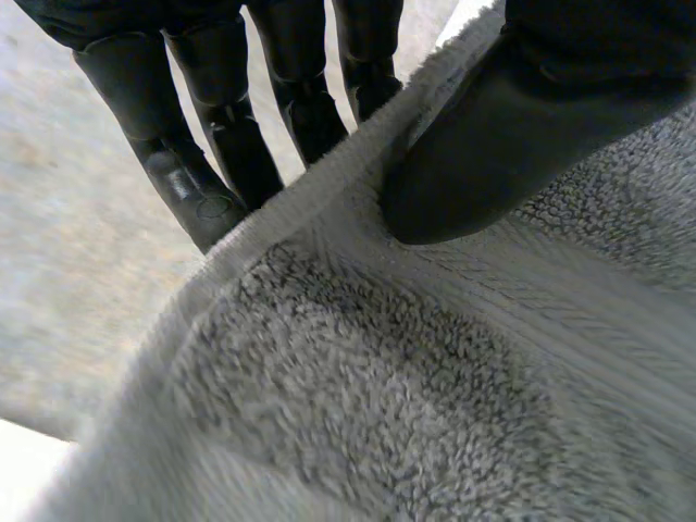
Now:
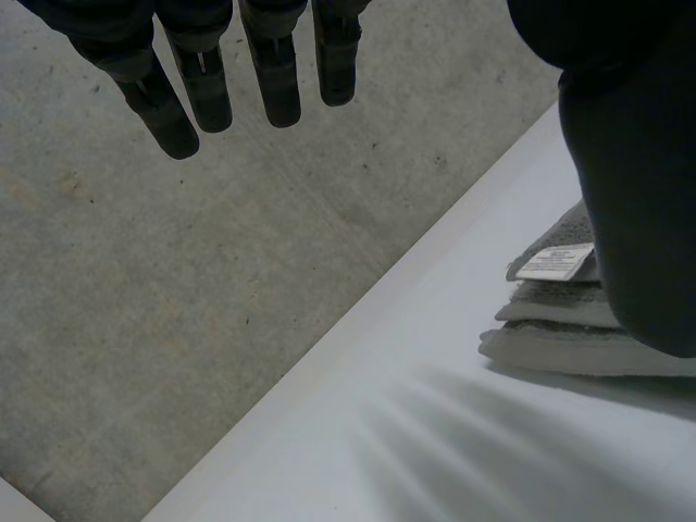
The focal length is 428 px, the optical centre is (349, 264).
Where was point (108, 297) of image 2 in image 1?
[105, 257]
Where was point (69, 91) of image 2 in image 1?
out of view
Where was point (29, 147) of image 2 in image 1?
out of view
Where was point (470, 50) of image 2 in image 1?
out of view
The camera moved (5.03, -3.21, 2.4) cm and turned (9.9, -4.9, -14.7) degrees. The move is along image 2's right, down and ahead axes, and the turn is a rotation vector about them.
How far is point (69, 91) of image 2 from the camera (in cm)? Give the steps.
Match in image 1: out of view, so can't triangulate
Depth ≈ 58.8 cm
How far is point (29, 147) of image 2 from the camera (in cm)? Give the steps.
Match in image 1: out of view, so can't triangulate
Depth ≈ 57.4 cm
